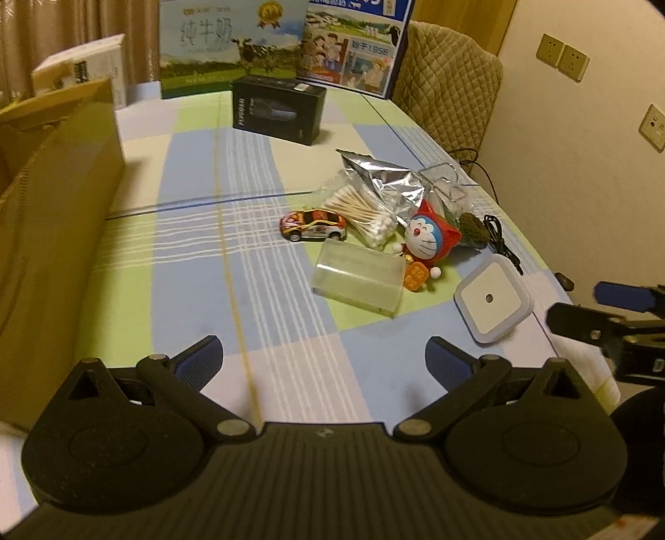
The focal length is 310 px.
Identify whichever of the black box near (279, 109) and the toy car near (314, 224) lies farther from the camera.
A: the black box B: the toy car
A
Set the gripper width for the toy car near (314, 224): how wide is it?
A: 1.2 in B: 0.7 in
A
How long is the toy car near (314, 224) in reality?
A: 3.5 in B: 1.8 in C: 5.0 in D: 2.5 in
D
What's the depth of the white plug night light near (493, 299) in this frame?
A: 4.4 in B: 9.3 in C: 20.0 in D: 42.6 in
B
